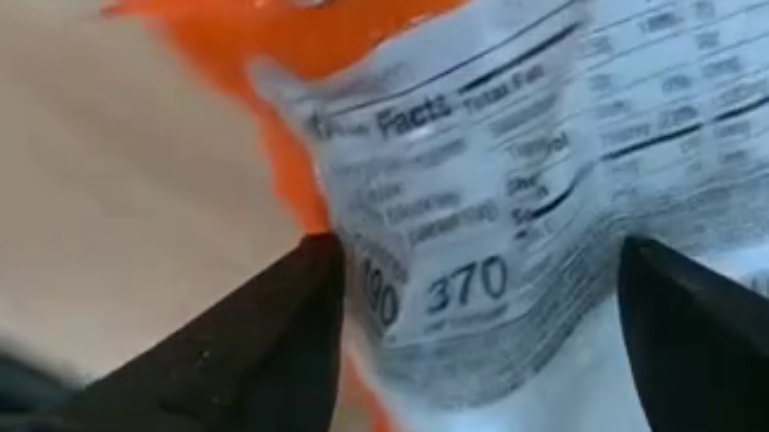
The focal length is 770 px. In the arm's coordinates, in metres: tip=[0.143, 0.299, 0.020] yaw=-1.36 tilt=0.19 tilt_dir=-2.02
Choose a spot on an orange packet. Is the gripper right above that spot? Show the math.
Orange packet: at (665, 62)
Spot straight below the gripper: (491, 271)
Gap right in the image ≈ 0.022 m
Gap up in the image ≈ 0.030 m
Image right, in the arm's axes = (cos(yaw), sin(yaw)) = (cos(-1.36), sin(-1.36)) = (0.209, -0.978)
Image up, in the arm's axes = (-sin(yaw), cos(yaw)) = (0.978, 0.209)
Move = gap right × image right + gap up × image up = 0.022 × (0.209, -0.978) + 0.030 × (0.978, 0.209) = (0.034, -0.015) m
New position = tip + move = (0.143, 0.299) + (0.034, -0.015) = (0.177, 0.284) m
Length of the move = √(0.034² + (-0.015)²) = 0.037 m
Lined up (within 0.02 m)? 0.037 ≥ 0.02, so no
